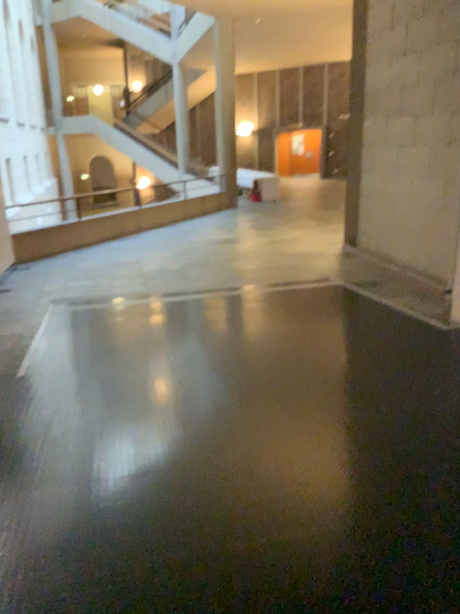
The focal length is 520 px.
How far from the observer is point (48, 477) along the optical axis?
2539 millimetres

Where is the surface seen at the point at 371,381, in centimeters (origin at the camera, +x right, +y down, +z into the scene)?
(94, 54, 343)

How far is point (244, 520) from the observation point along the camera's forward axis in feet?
7.09

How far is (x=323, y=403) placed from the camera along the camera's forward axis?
3189mm

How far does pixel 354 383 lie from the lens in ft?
11.2

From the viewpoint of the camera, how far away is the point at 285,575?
1854 mm

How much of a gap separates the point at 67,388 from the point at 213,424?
122 cm

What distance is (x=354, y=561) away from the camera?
191 centimetres

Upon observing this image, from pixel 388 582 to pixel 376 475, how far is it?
0.66 metres

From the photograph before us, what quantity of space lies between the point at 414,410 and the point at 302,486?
1.02 m

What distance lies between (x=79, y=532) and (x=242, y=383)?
1.61 m

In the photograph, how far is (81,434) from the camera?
2945mm

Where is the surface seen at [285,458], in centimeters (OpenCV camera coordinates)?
(28, 80, 261)

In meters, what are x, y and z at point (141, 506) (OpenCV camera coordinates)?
(-0.39, 0.91, 2.29)

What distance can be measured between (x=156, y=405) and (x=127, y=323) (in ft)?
5.69

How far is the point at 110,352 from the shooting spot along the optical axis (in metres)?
4.25

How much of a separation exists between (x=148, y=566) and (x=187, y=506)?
37cm

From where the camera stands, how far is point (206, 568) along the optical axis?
191 cm
